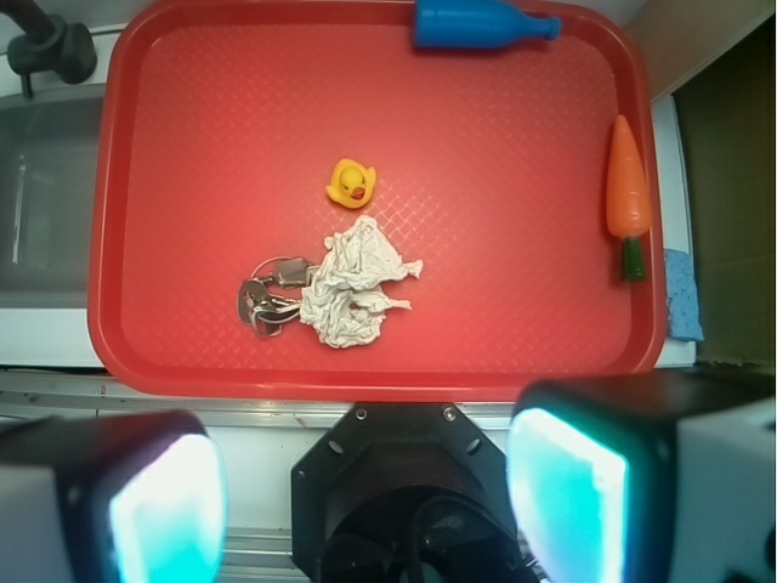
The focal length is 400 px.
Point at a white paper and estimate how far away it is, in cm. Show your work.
Position in the image: (351, 281)
Opposite edges: (315, 332), (392, 246)
Size in the image = sqrt((392 - 315)^2 + (332 - 246)^2) = 115 px
Actual size ≈ 7.7 cm
Depth = focal length * actual size / size in the image = 400 * 7.7 / 115 = 26.8 cm
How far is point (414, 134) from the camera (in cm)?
28.9
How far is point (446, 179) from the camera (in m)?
0.29
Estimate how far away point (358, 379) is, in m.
0.27
